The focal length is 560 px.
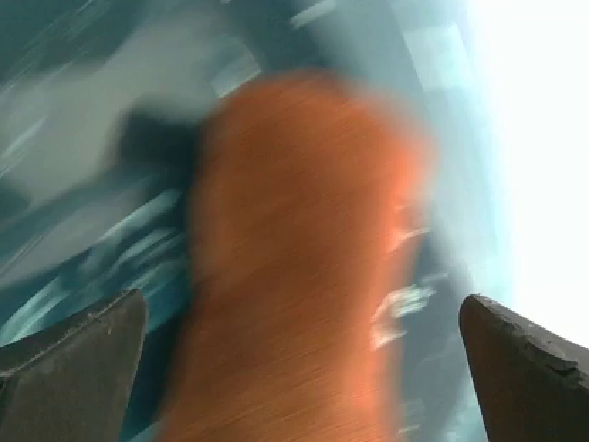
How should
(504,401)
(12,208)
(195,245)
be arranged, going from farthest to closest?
(195,245) > (12,208) > (504,401)

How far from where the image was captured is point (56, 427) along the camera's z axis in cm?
9.7

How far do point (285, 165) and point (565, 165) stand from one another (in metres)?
0.240

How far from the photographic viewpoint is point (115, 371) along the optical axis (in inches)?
5.00

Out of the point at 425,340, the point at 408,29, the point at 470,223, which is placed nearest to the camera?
the point at 408,29

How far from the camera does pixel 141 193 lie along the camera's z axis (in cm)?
21.0

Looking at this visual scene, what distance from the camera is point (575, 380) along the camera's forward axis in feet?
0.291

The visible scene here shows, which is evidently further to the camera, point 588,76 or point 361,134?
point 588,76

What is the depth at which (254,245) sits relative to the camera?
0.192 metres

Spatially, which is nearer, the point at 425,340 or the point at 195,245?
the point at 195,245

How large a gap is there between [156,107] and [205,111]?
22 millimetres

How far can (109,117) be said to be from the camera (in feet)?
0.659

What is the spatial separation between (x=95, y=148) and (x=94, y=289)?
0.164 ft

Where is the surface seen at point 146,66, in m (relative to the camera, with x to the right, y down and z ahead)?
(-0.055, -0.058, 0.210)

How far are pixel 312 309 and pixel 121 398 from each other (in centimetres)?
7.3

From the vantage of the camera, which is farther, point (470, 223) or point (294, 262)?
point (470, 223)

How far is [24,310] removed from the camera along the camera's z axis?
183 millimetres

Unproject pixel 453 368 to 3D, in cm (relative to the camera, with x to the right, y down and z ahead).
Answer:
(10.7, 10.0, 36.7)

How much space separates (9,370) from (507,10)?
0.348 m

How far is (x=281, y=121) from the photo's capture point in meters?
0.194

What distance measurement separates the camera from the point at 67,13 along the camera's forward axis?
19.0 centimetres

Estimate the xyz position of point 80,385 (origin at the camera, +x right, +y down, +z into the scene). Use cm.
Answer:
(-4.2, 3.2, 10.7)

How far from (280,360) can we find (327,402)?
0.021 m
